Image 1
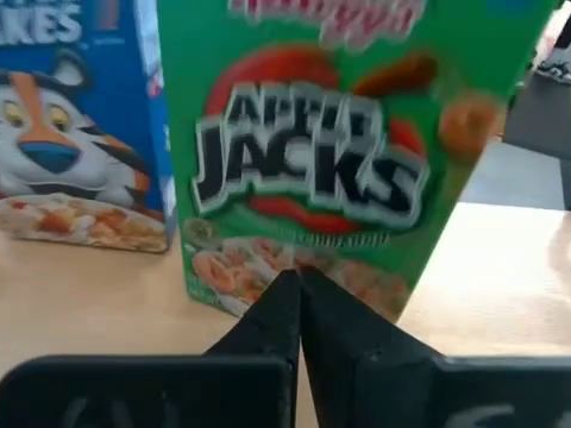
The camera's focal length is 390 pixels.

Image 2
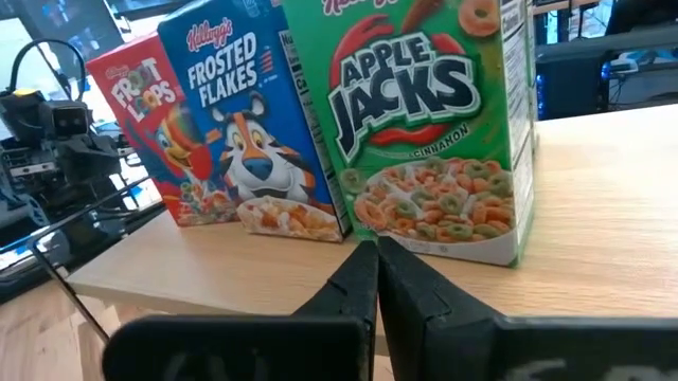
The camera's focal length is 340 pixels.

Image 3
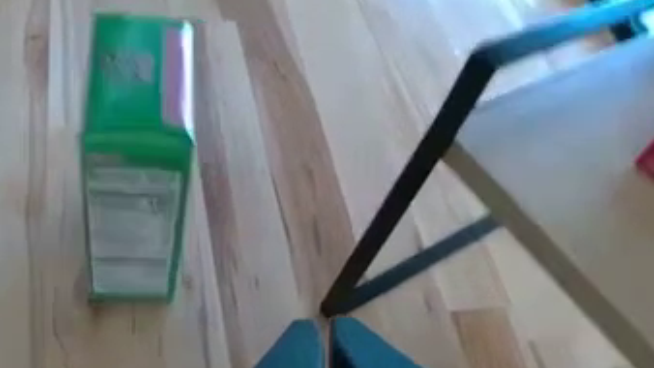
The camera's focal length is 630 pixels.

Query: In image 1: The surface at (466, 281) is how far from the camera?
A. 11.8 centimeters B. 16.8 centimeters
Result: B
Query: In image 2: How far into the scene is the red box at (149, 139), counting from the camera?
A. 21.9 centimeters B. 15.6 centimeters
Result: A
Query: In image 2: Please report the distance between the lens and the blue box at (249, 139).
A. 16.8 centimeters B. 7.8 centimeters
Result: A
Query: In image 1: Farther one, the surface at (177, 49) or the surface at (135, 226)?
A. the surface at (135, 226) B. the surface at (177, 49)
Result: A
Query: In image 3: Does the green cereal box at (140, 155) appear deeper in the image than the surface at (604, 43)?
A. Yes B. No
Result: B
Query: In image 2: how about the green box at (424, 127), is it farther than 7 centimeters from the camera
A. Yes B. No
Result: A
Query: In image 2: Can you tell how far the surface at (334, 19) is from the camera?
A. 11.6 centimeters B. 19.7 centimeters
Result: A
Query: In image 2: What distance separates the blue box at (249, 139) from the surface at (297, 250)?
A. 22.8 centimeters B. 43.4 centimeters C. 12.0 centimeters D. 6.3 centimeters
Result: D
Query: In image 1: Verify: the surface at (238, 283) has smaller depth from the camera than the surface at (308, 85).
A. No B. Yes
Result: A
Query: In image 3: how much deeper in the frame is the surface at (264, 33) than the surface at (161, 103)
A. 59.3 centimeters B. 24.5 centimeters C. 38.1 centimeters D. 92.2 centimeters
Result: B
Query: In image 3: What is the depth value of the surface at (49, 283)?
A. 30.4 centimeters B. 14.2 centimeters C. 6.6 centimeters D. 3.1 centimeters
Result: A
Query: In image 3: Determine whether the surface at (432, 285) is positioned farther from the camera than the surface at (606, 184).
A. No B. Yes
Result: B
